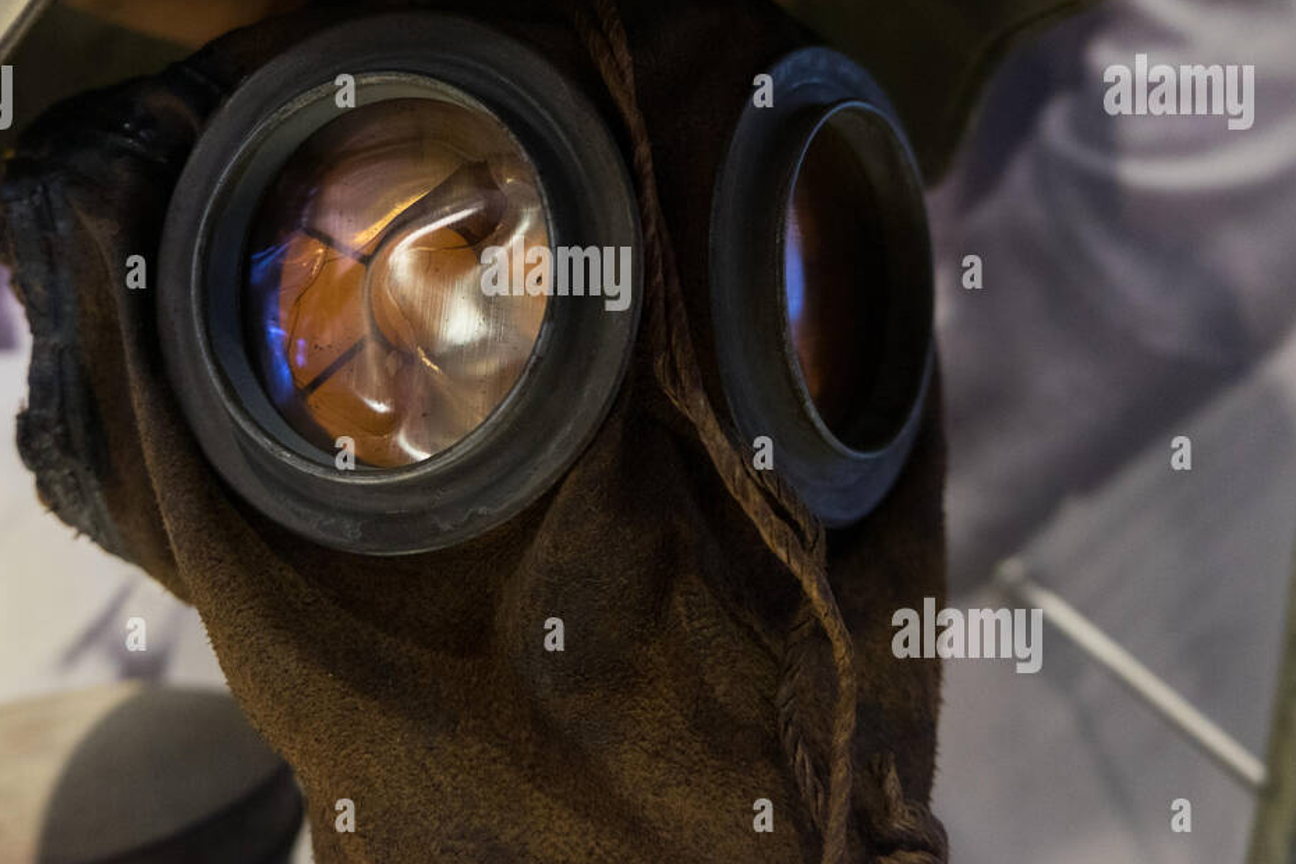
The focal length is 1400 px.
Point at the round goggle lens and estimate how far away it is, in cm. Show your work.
Position in the image: (392, 279)
Opposite edges: (356, 456), (431, 101)
Apparent size = sqrt((431 - 356)^2 + (456 - 101)^2) = 363 px
Physical size ≈ 6.8 cm
Depth = focal length * physical size / apparent size = 1400 * 6.8 / 363 = 26.2 cm
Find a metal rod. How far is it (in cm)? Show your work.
Position in the image: (1133, 675)
Opposite edges: (1001, 565), (1263, 781)
Apparent size = sqrt((1263 - 1001)^2 + (781 - 565)^2) = 340 px
Physical size ≈ 11.0 cm
Depth = focal length * physical size / apparent size = 1400 * 11.0 / 340 = 45.3 cm
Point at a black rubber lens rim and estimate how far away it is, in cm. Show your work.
Position in the image: (549, 371)
Opposite edges: (358, 551), (435, 11)
Apparent size = sqrt((435 - 358)^2 + (551 - 11)^2) = 545 px
Physical size ≈ 9.6 cm
Depth = focal length * physical size / apparent size = 1400 * 9.6 / 545 = 24.7 cm
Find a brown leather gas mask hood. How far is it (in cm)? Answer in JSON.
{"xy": [560, 601], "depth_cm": 25.2}
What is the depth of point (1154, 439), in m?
0.464
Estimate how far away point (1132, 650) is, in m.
0.464
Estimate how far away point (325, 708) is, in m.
0.259
